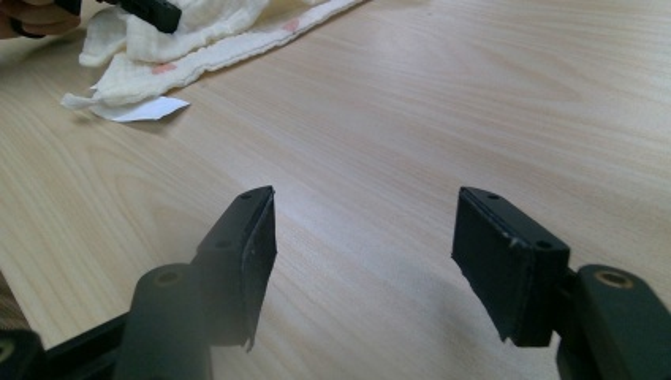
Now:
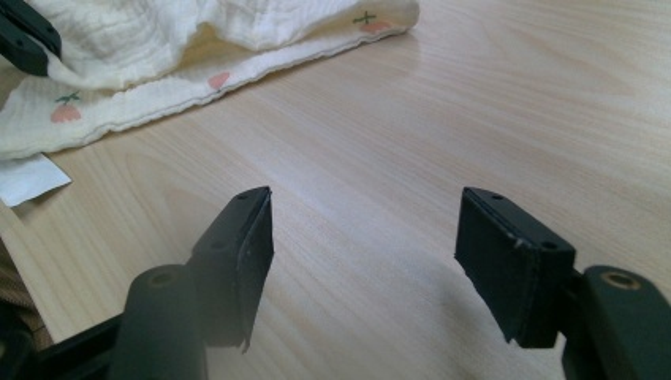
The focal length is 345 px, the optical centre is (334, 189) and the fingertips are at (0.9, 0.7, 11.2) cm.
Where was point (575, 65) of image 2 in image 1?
[529, 76]
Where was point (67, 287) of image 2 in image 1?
[58, 303]
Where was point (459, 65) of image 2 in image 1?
[424, 80]
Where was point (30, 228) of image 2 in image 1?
[23, 249]
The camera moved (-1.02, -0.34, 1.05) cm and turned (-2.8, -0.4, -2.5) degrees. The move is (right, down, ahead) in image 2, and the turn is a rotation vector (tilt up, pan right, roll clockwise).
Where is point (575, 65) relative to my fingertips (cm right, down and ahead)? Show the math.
Same point in image 1: (529, 76)
Lens distortion: small
With the camera's turn undone = (529, 76) rotated by (2.8, 0.4, 2.5) degrees = (541, 65)
Parallax in x = 541 − 575 = -34 px
Pixels from centre = 541 − 334 = 207 px
Depth = (focal length × move right − pixels from centre × move ahead) ÷ parallax = (345 × (-1.02) − 207 × 1.05) ÷ (-34) = (-351.9 − 217.35) ÷ (-34) = -569.25 ÷ (-34) = 16.7 cm
Right of the camera ≈ 11.8 cm
Down from the camera ≈ -6.1 cm
Offset = (right, down, depth) − fingertips = (11.8, -6.1, 16.7) − (0.9, 0.7, 11.2) = (10.9, -6.8, 5.5) cm
Would closing now pinch that exact spot? no
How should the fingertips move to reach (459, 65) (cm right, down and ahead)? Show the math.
Same point in image 1: (424, 80)
Lens distortion: small
With the camera's turn undone = (424, 80) rotated by (2.8, 0.4, 2.5) degrees = (433, 65)
Parallax in x = 433 − 459 = -26 px
Pixels from centre = 433 − 334 = 99 px
Depth = (focal length × move right − pixels from centre × move ahead) ÷ parallax = (345 × (-1.02) − 99 × 1.05) ÷ (-26) = (-351.9 − 103.95) ÷ (-26) = -455.85 ÷ (-26) = 17.5 cm
Right of the camera = (x − centre x) × depth ÷ focal length = (459 − 334) × 17.5 ÷ 345 = 6.3 cm
Down from the camera = (y − centre y) × depth ÷ focal length = (65 − 189) × 17.5 ÷ 345 = -6.3 cm
Offset = (right, down, depth) − fingertips = (6.3, -6.3, 17.5) − (0.9, 0.7, 11.2) = (5.4, -7.0, 6.3) cm
Would closing now pinch that exact spot? no
